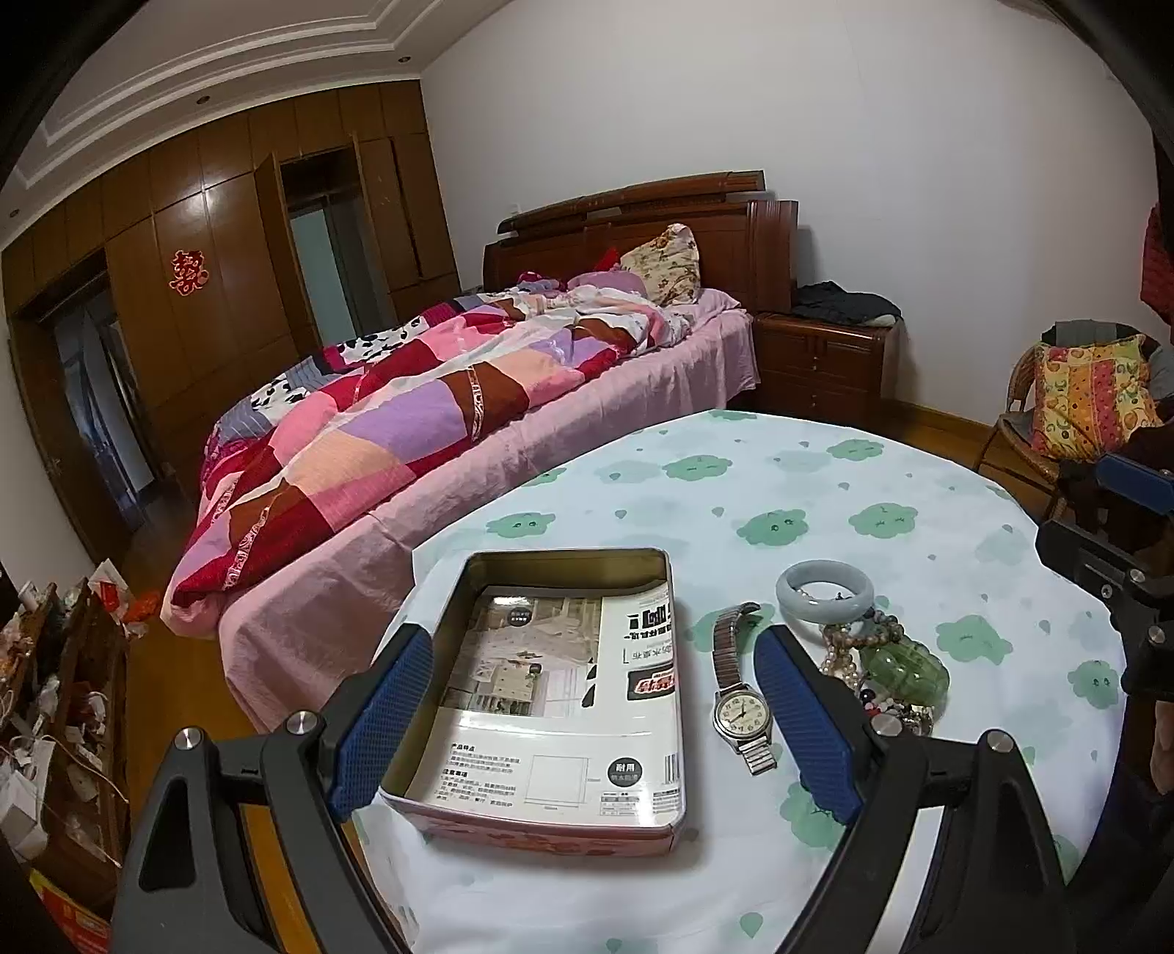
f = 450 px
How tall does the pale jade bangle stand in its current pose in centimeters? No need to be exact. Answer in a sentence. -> Its top is 2 centimetres up.
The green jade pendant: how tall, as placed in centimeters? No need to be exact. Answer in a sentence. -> Its top is 3 centimetres up.
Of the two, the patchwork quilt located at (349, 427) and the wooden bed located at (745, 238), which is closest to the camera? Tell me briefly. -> The patchwork quilt, by the look of it.
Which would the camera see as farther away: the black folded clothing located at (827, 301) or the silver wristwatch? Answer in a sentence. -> The black folded clothing lies farther out.
